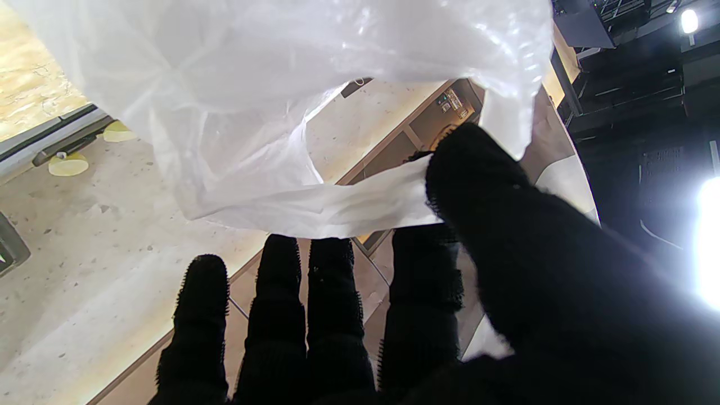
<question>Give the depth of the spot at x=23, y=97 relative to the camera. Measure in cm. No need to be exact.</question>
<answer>32 cm</answer>
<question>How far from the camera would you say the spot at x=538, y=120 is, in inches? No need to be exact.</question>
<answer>44 in</answer>
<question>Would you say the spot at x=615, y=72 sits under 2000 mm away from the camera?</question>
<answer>No</answer>
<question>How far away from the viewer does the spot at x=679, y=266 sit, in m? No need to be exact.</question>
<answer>2.24 m</answer>
